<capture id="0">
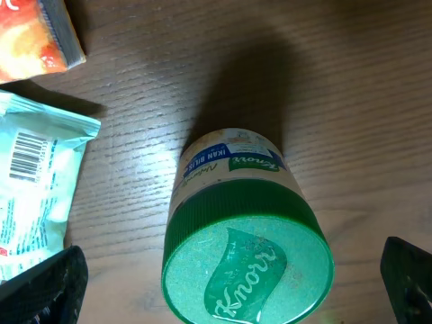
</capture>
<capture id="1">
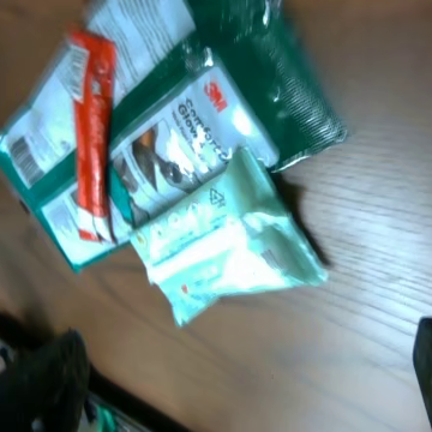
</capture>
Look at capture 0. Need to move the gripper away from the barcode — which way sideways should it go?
Right

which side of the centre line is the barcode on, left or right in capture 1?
Left

